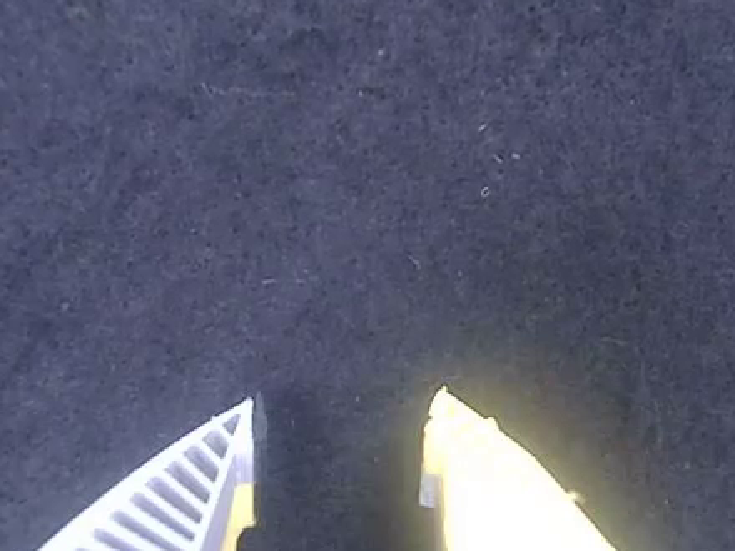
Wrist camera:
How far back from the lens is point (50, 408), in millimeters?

Approx. 119 millimeters.

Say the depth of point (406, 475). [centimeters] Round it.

Approx. 13 centimeters.

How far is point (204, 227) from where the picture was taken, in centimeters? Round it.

Approx. 12 centimeters.

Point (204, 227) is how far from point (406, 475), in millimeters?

Approx. 56 millimeters.

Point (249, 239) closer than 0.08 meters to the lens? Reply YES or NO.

NO.

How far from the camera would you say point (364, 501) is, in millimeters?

Approx. 133 millimeters.

